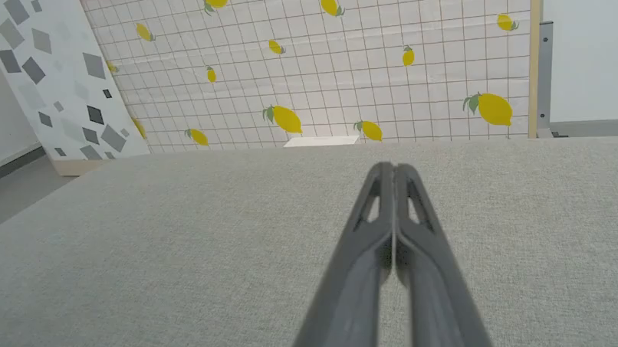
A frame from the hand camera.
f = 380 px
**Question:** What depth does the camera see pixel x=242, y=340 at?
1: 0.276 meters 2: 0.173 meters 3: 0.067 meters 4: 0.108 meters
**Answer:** 1

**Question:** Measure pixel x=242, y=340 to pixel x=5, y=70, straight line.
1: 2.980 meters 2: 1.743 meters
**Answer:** 2

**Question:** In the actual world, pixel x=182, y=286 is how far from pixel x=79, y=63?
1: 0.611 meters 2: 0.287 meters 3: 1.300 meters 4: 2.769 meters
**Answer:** 3

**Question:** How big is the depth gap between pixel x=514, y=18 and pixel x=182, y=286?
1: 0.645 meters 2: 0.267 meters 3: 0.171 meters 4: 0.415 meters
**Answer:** 4

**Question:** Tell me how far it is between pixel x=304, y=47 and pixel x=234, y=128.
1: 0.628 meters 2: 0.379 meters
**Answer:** 2

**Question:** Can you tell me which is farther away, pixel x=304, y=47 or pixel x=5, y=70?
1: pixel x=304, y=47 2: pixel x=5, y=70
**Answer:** 2

